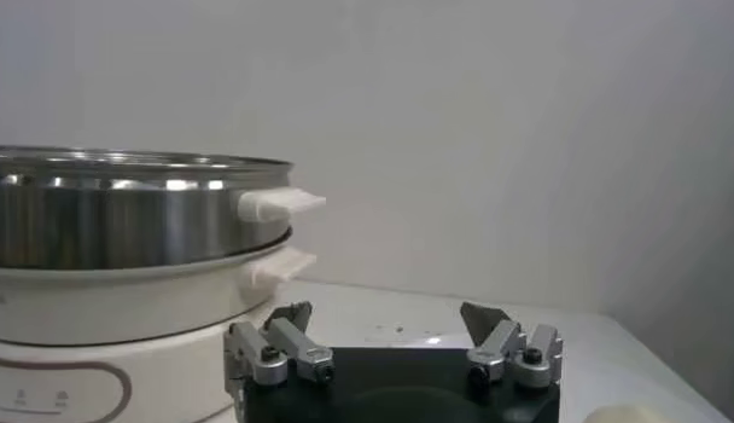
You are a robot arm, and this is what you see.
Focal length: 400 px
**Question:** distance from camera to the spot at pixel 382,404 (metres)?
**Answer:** About 0.130 metres.

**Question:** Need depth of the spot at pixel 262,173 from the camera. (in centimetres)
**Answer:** Its depth is about 32.7 centimetres.

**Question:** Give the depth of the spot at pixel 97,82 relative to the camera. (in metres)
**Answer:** Approximately 0.729 metres.

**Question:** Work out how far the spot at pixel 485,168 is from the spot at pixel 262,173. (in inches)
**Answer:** Close to 16.9 inches.

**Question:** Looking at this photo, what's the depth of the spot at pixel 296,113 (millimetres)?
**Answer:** It's 676 millimetres away.

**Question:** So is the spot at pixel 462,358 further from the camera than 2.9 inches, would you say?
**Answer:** yes

